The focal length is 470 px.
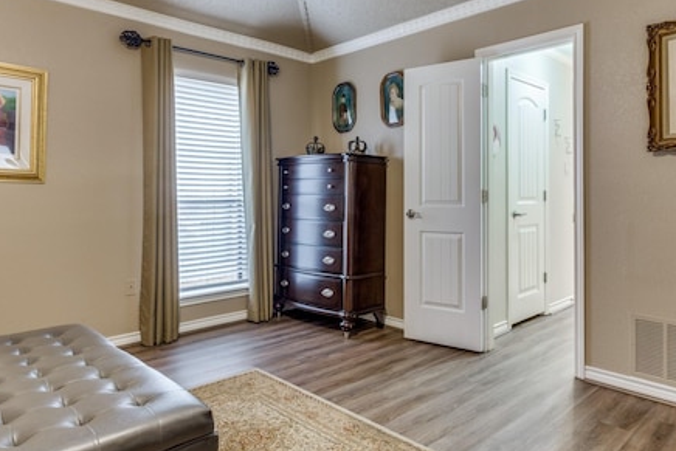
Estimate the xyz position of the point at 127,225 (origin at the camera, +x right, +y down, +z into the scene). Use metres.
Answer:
(-1.59, -0.01, 3.79)

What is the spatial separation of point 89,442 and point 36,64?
2922mm

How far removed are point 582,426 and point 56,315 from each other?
11.2 ft

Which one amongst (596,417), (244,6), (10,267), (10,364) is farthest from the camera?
(244,6)

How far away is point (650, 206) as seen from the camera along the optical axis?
8.50ft

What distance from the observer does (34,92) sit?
11.0 ft

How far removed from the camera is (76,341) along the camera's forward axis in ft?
7.37

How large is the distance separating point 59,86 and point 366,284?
2702 millimetres

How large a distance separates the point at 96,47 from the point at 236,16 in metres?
1.12

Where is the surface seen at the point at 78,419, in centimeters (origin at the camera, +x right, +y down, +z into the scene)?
(-75, 56, 151)

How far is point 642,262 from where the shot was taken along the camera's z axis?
2.64 metres

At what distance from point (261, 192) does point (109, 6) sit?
185 centimetres

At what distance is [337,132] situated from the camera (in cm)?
465

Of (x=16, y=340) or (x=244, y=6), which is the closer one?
(x=16, y=340)

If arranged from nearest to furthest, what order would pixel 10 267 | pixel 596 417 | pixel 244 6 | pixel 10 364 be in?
pixel 10 364, pixel 596 417, pixel 10 267, pixel 244 6

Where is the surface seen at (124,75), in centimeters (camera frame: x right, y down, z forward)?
(-162, -116, 371)

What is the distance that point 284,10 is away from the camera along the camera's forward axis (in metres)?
4.11

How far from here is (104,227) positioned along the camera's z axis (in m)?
3.69

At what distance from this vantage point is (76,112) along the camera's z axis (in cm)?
351

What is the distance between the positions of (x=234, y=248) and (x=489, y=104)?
2574mm

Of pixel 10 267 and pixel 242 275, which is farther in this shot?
pixel 242 275

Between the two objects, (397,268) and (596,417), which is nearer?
(596,417)

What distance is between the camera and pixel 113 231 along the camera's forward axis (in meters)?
3.73
